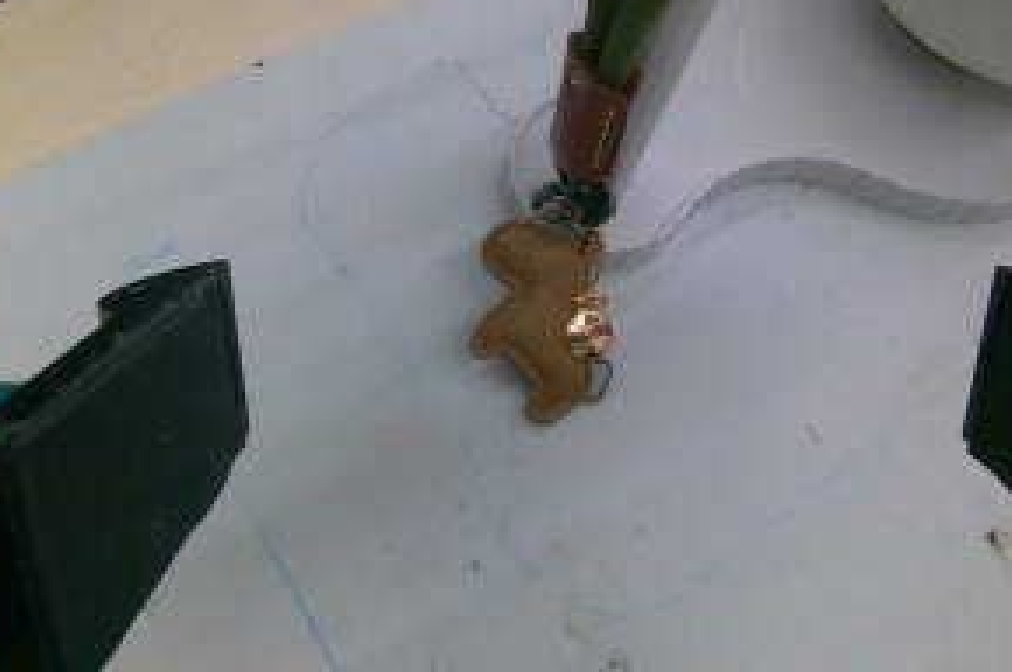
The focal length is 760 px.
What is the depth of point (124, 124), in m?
0.238
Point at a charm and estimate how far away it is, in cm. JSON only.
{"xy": [548, 330], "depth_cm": 21.1}
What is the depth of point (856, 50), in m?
0.256
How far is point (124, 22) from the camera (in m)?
0.274
